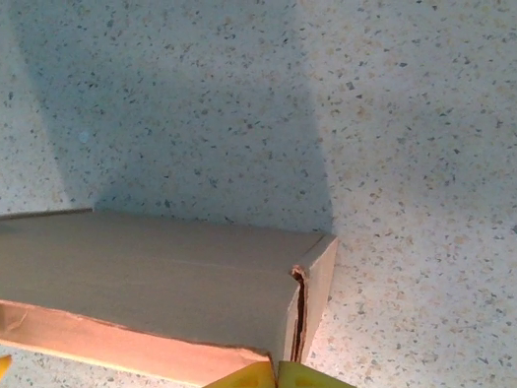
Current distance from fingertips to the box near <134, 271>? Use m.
0.060
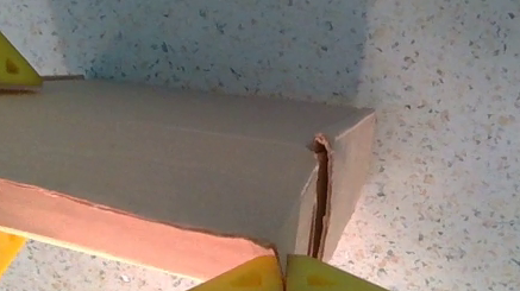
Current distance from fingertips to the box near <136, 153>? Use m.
0.051
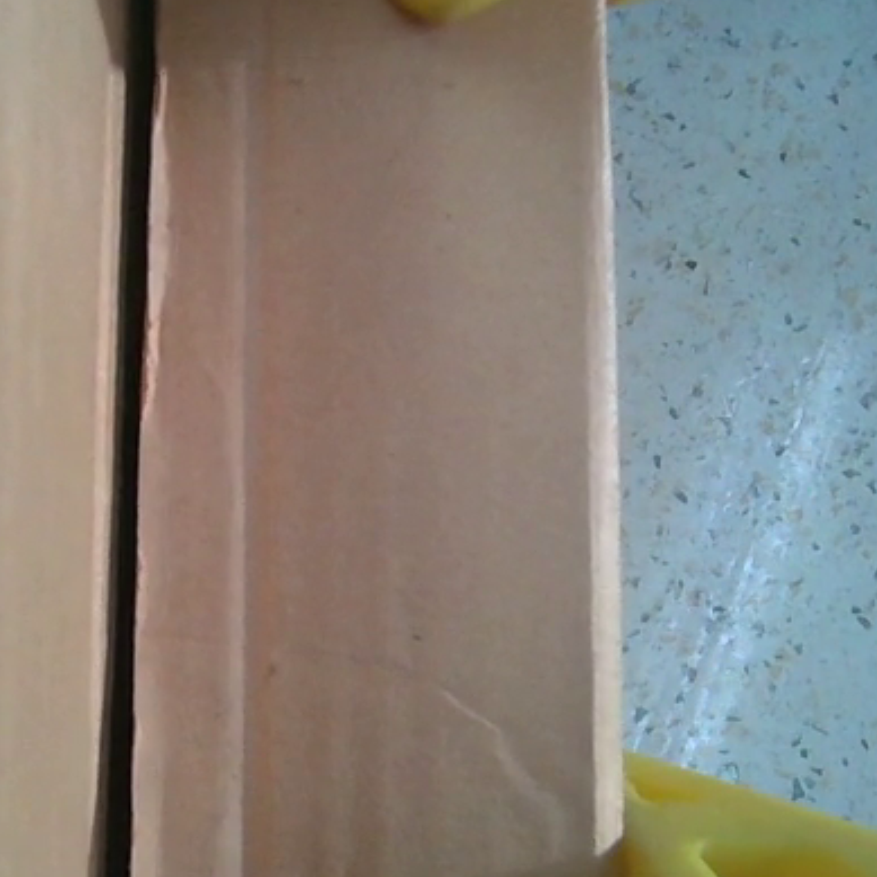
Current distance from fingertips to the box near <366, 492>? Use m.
0.043
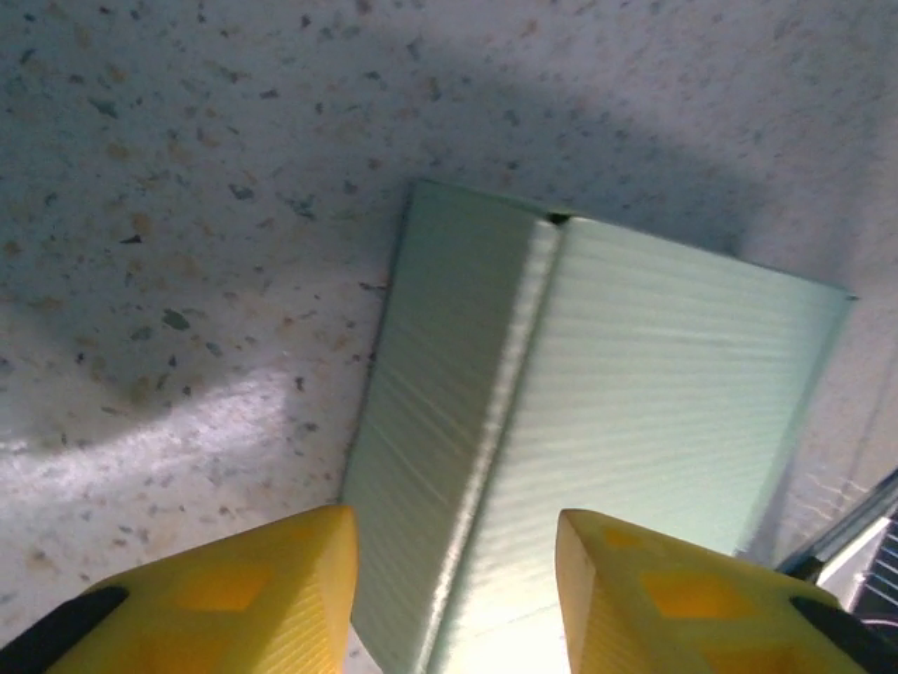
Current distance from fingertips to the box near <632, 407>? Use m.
0.049
